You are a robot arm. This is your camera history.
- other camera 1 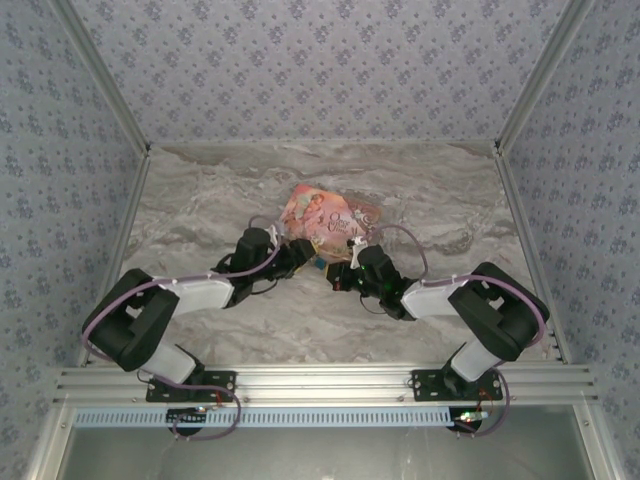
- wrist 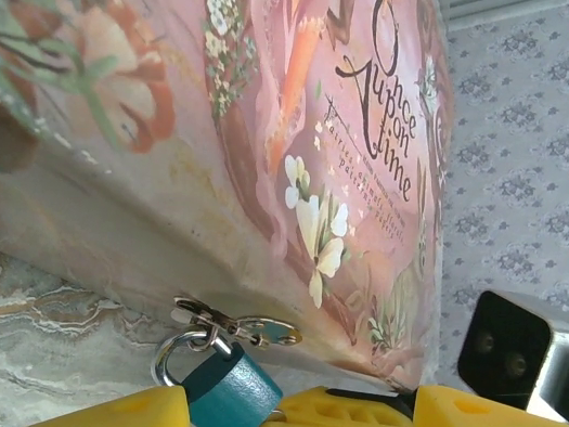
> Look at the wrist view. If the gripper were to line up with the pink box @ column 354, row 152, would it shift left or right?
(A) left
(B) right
B
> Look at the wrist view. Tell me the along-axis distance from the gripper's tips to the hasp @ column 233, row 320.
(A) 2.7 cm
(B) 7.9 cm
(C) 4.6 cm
A
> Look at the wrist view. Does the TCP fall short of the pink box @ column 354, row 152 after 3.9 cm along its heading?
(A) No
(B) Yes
B
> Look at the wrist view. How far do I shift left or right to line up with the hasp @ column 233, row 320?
Left: 1.8 cm.
